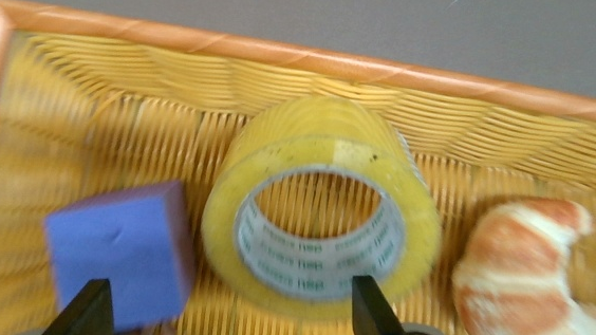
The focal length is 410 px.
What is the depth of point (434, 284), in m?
0.253
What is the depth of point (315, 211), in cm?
25.8
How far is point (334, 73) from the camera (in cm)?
19.5
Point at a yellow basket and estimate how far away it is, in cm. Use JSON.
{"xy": [87, 104], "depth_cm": 24.9}
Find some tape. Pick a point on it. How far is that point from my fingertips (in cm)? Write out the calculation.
Where the fingertips would meet: pixel (233, 283), depth ≈ 16.4 cm
Tape: pixel (298, 276), depth ≈ 22.3 cm
Forward = object depth − fingertip depth = 22.3 − 16.4 = 5.9 cm
Right of the fingertips ≈ 3.2 cm
Down from the fingertips ≈ 1.8 cm
Distance = √(forward² + right² + down²) = √(5.9² + 3.2² + 1.8²) = 6.9 cm
